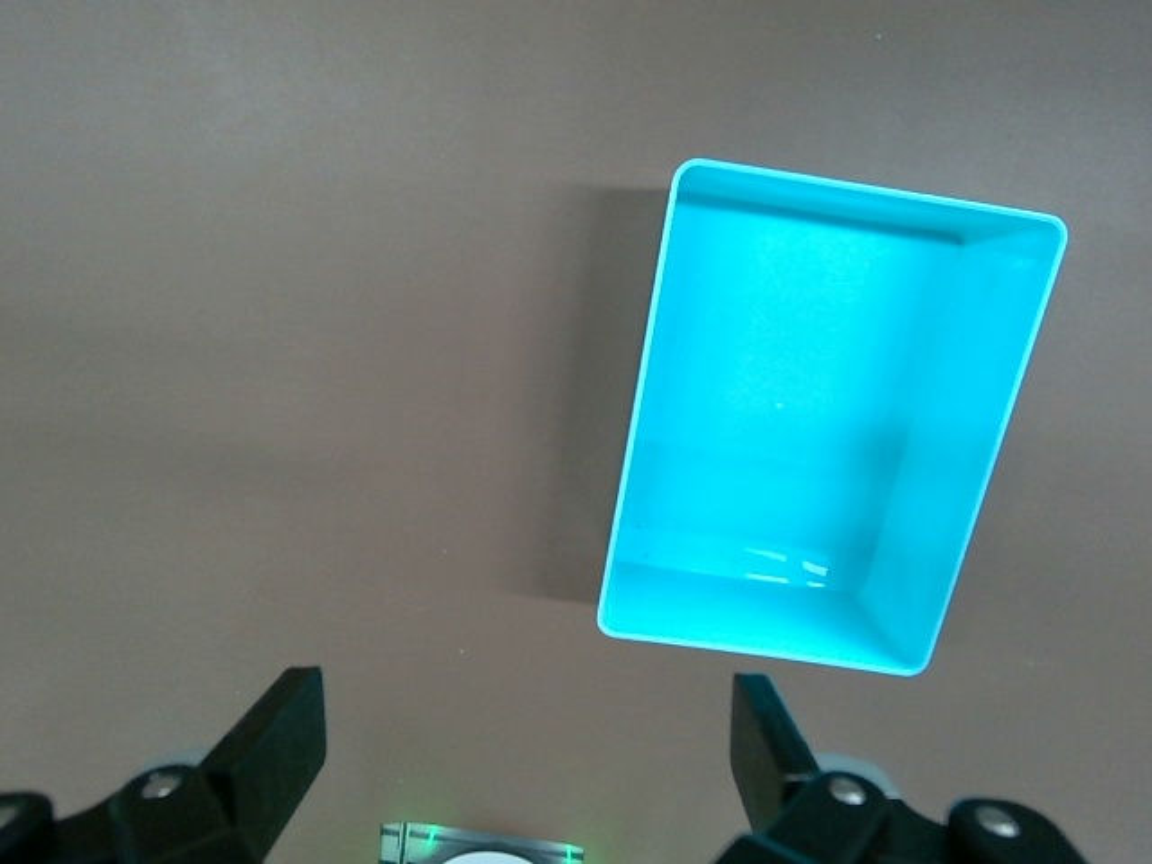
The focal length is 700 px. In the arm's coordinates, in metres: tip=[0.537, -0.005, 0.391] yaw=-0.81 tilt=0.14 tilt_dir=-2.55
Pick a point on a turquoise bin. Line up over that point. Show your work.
Turquoise bin: at (837, 342)
Going straight down, the gripper lands at: (573, 386)
Offset right in the image ≈ 0.203 m
Offset up in the image ≈ 0.033 m
Image right, in the arm's axes = (cos(yaw), sin(yaw)) = (cos(-0.81), sin(-0.81)) = (0.689, -0.724)
Image up, in the arm's axes = (-sin(yaw), cos(yaw)) = (0.724, 0.689)
Move = offset right × image right + offset up × image up = 0.203 × (0.689, -0.724) + 0.033 × (0.724, 0.689) = (0.164, -0.124) m
Goal = tip + move = (0.537, -0.005) + (0.164, -0.124) = (0.701, -0.129) m
Distance to move = √(0.164² + (-0.124)²) = 0.206 m
Lined up before the move (within 0.02 m)? 0.206 ≥ 0.02, so no
